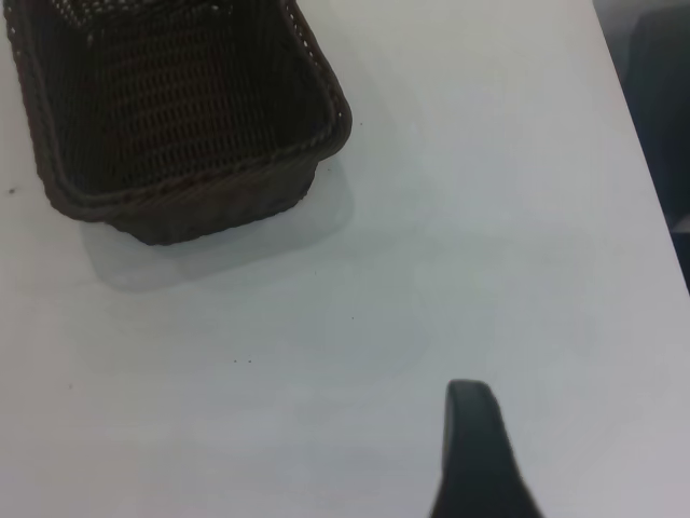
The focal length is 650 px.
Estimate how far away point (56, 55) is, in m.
0.476
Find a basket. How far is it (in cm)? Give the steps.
Position in the image: (333, 113)
Edge pixels: (28, 122), (352, 122)
Size in the image = 352 - 28 = 324 px
Real size ≈ 19.7 cm
Depth = focal length · real size / size in the image = 650 · 19.7 / 324 = 39.5 cm
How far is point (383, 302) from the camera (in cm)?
48.4
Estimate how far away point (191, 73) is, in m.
0.558
